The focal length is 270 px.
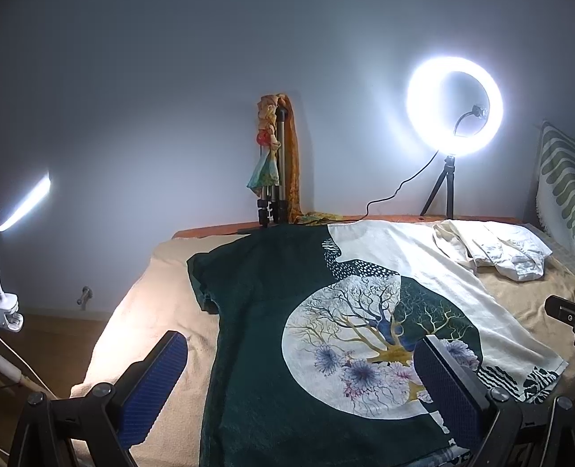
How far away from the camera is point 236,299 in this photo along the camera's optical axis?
1.306 ft

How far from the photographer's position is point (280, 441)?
8.20 inches

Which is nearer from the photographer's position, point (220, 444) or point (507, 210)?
point (220, 444)

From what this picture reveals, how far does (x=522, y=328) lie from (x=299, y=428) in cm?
35.7

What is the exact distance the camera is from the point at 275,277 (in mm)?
470

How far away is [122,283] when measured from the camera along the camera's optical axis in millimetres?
815

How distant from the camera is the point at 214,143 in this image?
0.647m

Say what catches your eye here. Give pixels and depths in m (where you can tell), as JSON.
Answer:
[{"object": "shirt", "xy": [303, 345], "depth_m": 0.325}, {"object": "table", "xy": [147, 300], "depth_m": 0.425}, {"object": "clip lamp", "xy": [2, 305]}]

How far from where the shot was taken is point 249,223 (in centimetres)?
73.3

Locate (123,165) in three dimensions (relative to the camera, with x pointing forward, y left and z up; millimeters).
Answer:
(652, 461, 198)

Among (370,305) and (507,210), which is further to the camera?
(507,210)

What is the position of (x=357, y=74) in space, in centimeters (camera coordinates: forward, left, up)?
(58.5, -17.0, 40.1)

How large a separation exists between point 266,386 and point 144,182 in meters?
0.634

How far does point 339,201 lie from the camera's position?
28.86 inches

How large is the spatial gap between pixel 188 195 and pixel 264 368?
53.9cm

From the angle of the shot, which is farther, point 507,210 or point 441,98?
point 507,210

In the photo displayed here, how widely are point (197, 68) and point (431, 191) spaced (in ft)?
2.355

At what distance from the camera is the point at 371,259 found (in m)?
0.508
